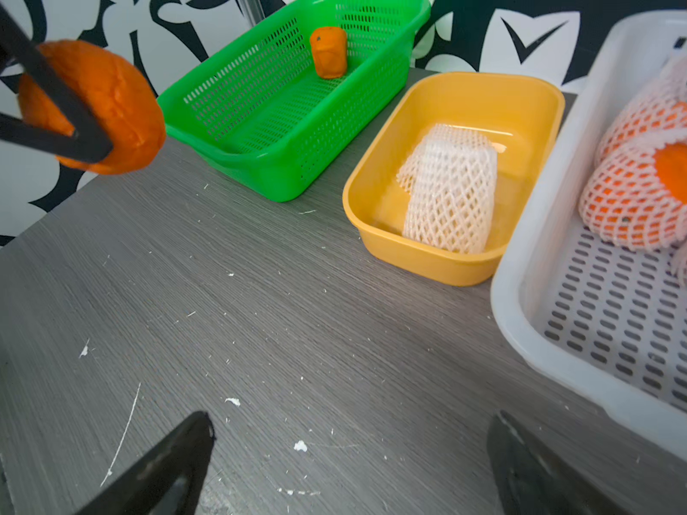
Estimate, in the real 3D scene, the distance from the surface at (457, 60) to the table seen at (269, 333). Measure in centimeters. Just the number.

50.4

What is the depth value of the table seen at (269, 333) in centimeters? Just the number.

29.3

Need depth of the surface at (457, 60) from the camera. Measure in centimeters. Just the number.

48.3

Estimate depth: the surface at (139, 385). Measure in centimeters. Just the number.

29.8

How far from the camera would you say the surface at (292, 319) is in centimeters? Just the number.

29.5

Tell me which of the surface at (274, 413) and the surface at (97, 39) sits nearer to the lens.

surface at (274, 413)

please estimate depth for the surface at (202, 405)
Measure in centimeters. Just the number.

27.1

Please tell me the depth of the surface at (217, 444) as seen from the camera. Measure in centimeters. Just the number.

24.8

